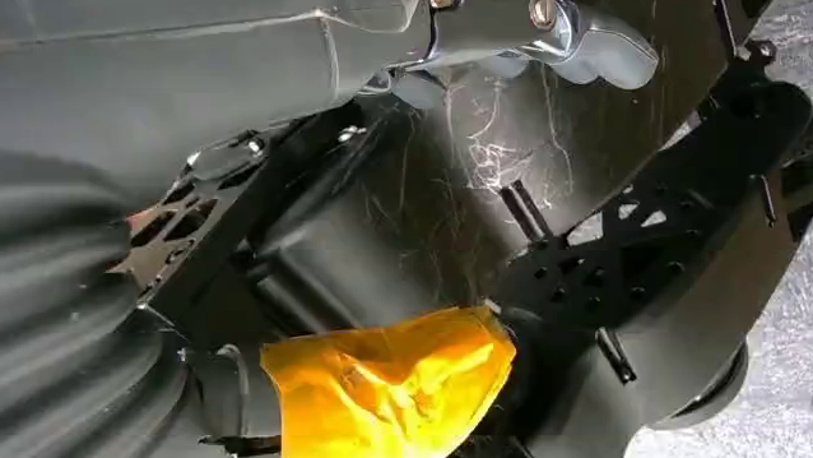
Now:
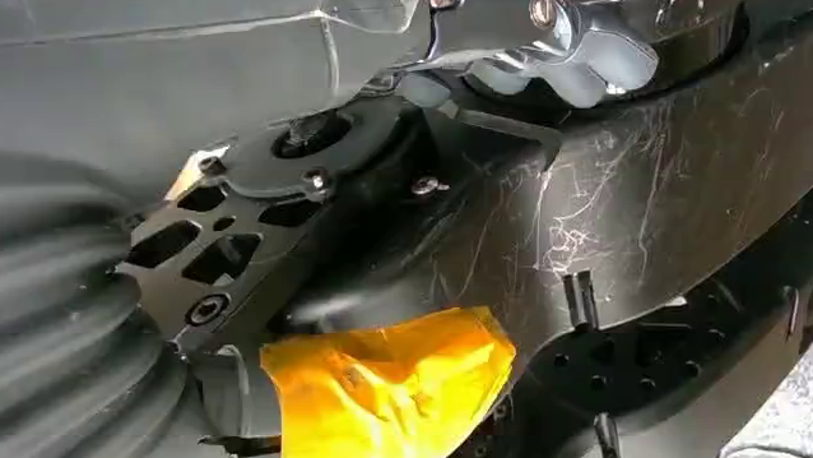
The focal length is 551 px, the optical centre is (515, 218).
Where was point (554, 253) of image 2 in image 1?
[482, 170]
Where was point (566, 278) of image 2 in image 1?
[503, 192]
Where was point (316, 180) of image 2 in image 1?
[252, 144]
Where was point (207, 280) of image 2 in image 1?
[178, 238]
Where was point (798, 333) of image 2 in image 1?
[782, 219]
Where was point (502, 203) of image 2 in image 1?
[415, 132]
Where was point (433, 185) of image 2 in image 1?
[353, 131]
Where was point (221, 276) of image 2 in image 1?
[189, 234]
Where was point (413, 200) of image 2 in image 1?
[339, 146]
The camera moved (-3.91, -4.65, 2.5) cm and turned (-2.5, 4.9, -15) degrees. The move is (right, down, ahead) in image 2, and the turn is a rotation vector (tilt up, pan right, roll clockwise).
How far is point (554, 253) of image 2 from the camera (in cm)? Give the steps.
Same point in image 1: (482, 170)
Lens distortion: small
Corrected for the turn = (482, 170) rotated by (2.5, -4.9, 15) degrees = (452, 132)
Parallax in y = 132 - 253 = -121 px
Pixels from centre = 132 - 218 = -86 px
Depth = (focal length * move down - pixels from centre * move ahead) / parallax = (551 * (-4.65) - (-86) * 2.5) / (-121) = (-2562.15 - (-215)) / (-121) = -2347.15 / (-121) = 19.4 cm
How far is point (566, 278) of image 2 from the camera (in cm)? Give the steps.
Same point in image 1: (503, 192)
Lens distortion: small
Corrected for the turn = (503, 192) rotated by (2.5, -4.9, 15) degrees = (466, 160)
Parallax in y = 160 - 278 = -118 px
Pixels from centre = 160 - 218 = -58 px
Depth = (focal length * move down - pixels from centre * move ahead) / parallax = (551 * (-4.65) - (-58) * 2.5) / (-118) = (-2562.15 - (-145)) / (-118) = -2417.15 / (-118) = 20.5 cm
